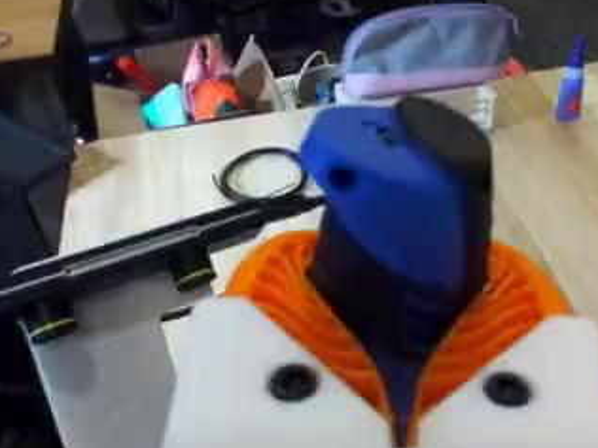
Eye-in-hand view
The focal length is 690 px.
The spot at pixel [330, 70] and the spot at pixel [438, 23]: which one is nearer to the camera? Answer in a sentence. The nearer one is the spot at pixel [438, 23].
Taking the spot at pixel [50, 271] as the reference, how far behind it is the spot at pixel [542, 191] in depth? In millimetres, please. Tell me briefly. Around 478 millimeters deeper.
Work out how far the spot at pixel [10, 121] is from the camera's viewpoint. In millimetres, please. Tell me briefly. Roughly 937 millimeters from the viewpoint.
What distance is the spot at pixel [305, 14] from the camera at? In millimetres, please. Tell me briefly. Depth: 2750 millimeters.
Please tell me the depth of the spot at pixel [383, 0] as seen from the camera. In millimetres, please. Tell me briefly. About 2717 millimeters.
